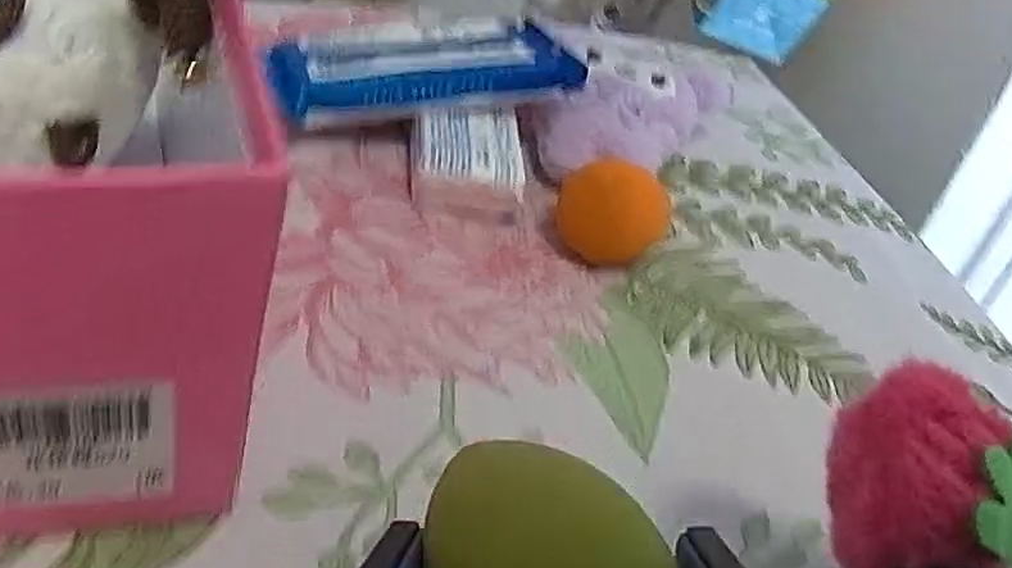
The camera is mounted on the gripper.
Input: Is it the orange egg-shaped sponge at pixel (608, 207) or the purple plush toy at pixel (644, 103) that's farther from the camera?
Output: the purple plush toy
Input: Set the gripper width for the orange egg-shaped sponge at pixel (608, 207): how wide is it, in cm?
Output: 4.3 centimetres
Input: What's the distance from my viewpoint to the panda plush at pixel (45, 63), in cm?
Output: 24.7 centimetres
